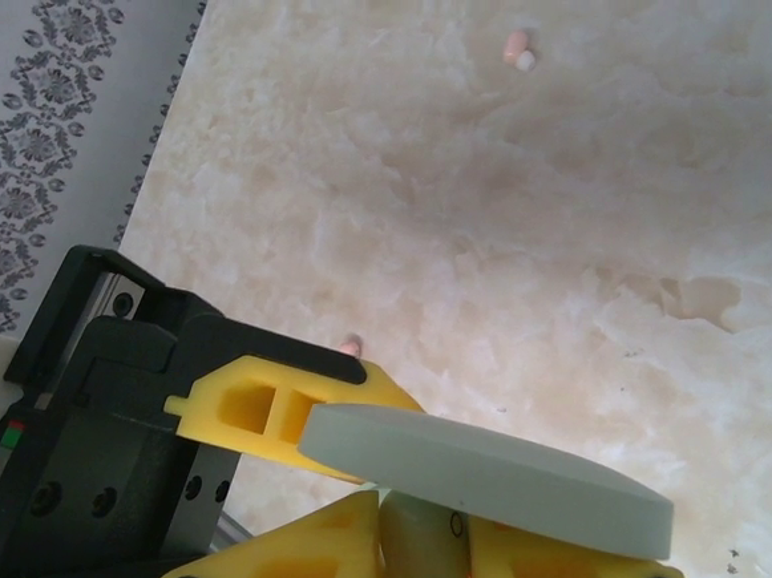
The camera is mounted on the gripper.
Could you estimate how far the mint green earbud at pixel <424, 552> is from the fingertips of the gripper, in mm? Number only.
14
